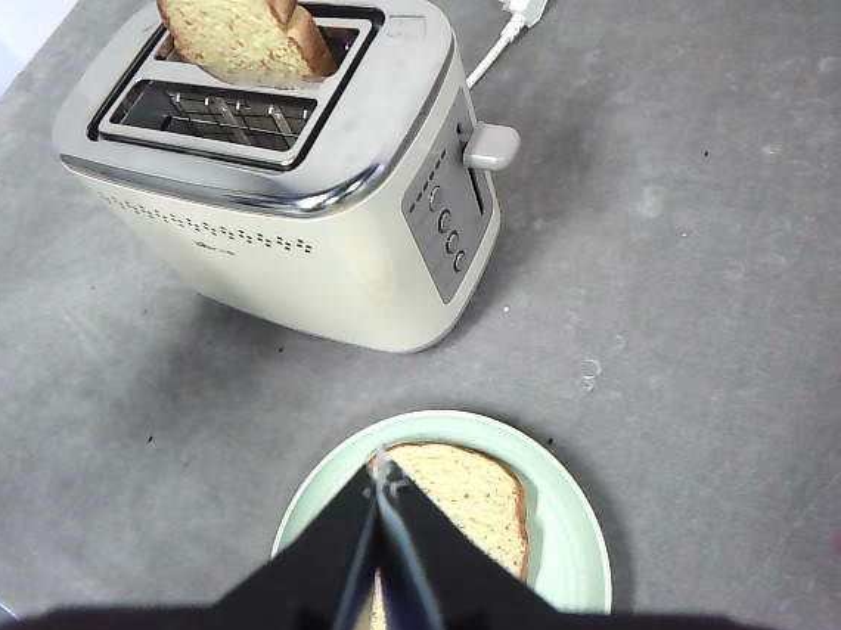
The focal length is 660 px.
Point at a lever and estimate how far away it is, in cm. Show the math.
Pixel: (490, 145)
Opposite edges: (468, 143), (517, 152)
Size in the image = √((517 - 468)² + (152 - 143)²) = 50 px
Actual size ≈ 2.8 cm
Depth = focal length × actual size / size in the image = 660 × 2.8 / 50 = 37.0 cm
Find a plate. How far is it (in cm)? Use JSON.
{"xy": [568, 548], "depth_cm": 38.5}
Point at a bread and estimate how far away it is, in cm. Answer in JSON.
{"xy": [472, 495], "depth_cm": 39.9}
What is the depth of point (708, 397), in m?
0.403
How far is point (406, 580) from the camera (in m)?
0.096
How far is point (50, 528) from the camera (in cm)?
51.2
